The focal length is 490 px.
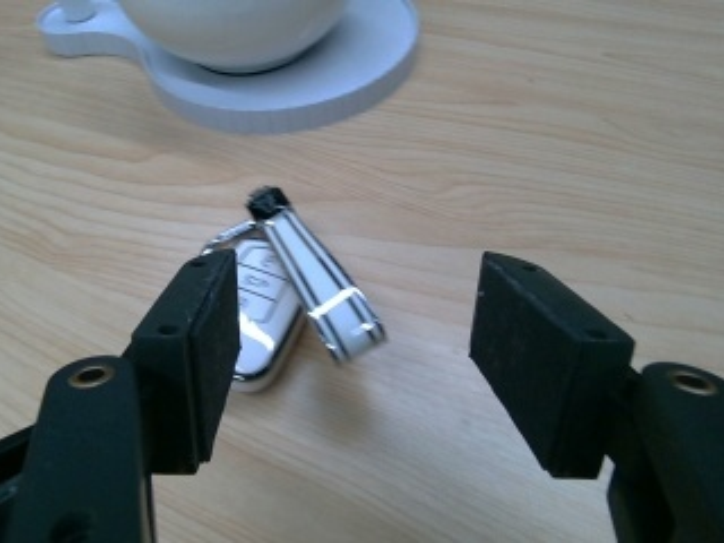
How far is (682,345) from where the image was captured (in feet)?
0.621

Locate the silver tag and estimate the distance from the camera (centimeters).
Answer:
[324, 290], 15.0 centimeters

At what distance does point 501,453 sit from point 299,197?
0.453 ft

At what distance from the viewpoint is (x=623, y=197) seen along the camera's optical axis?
0.232m

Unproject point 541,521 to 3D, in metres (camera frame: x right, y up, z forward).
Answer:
(0.054, -0.076, 0.154)

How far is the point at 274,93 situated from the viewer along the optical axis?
0.849 ft

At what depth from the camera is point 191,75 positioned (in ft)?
0.888

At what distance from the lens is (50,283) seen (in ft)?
0.666

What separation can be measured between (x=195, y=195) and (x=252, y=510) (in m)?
0.146

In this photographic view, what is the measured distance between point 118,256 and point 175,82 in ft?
0.374

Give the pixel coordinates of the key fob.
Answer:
[268,311]

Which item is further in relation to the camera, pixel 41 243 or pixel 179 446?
pixel 41 243

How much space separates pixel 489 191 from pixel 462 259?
0.142 feet

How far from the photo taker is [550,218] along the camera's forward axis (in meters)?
0.225

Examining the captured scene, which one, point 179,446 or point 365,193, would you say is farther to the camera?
point 365,193

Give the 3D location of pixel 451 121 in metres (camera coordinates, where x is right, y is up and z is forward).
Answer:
(0.046, 0.080, 0.265)

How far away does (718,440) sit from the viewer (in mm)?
60

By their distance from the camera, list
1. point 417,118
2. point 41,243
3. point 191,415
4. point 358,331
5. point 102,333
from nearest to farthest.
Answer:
1. point 191,415
2. point 358,331
3. point 102,333
4. point 41,243
5. point 417,118

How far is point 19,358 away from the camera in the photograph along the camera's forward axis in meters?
0.182
